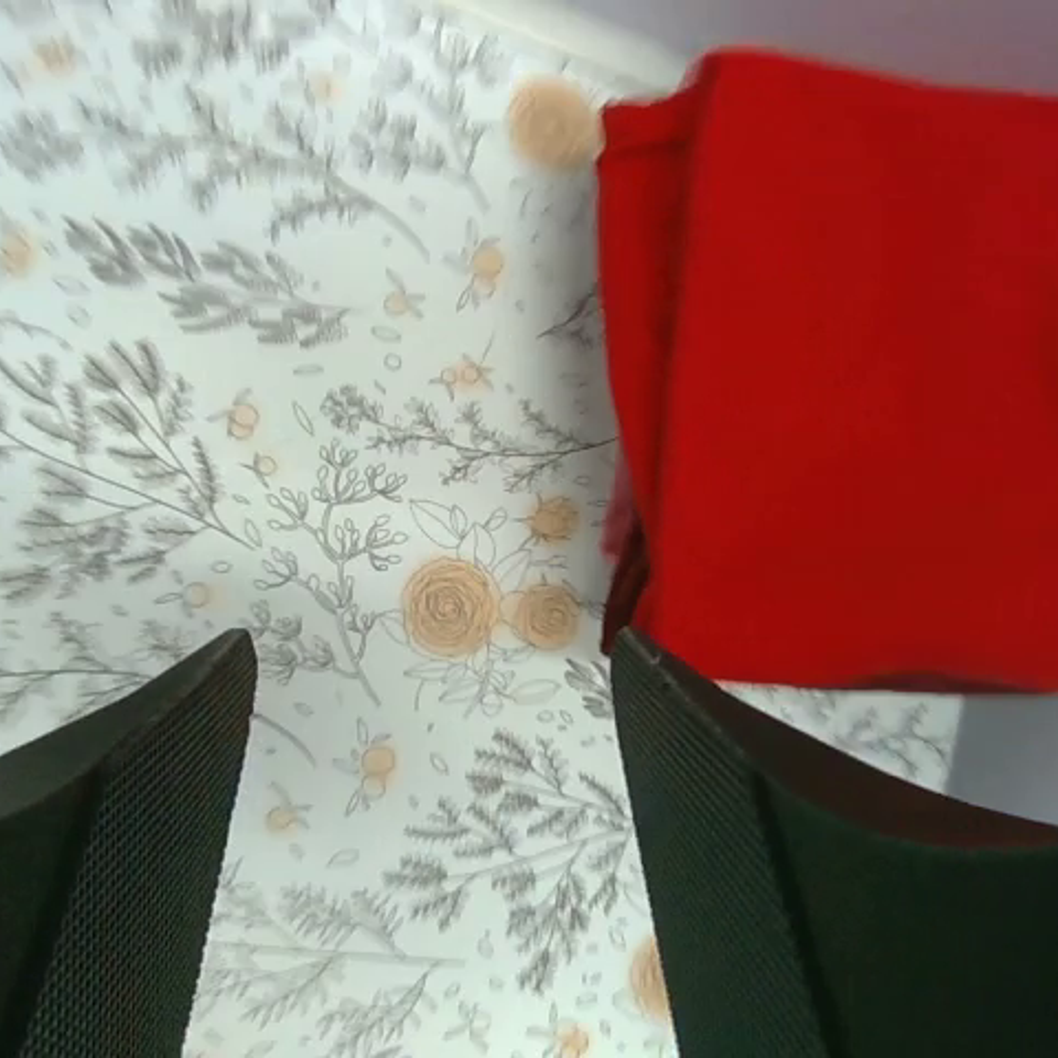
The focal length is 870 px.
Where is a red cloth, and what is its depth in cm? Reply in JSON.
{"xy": [871, 296], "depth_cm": 27.6}
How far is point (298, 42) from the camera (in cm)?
33.4
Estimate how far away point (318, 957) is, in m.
0.33
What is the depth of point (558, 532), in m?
0.35
